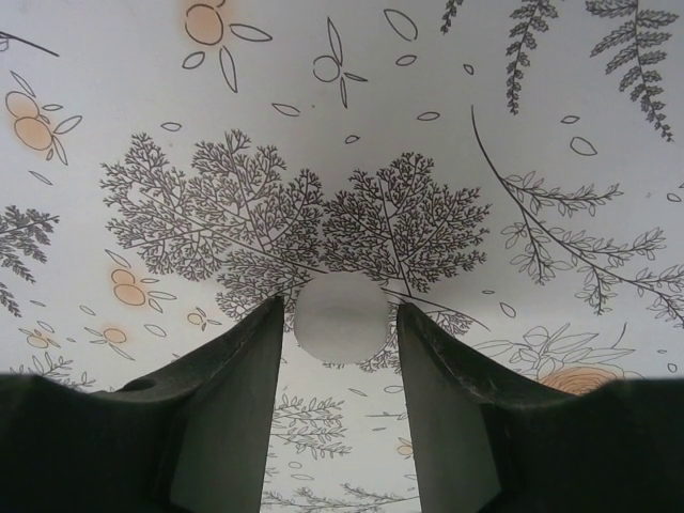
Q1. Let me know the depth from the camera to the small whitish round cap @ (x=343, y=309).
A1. 13.7 cm

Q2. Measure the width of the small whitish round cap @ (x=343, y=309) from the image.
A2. 3.1 cm

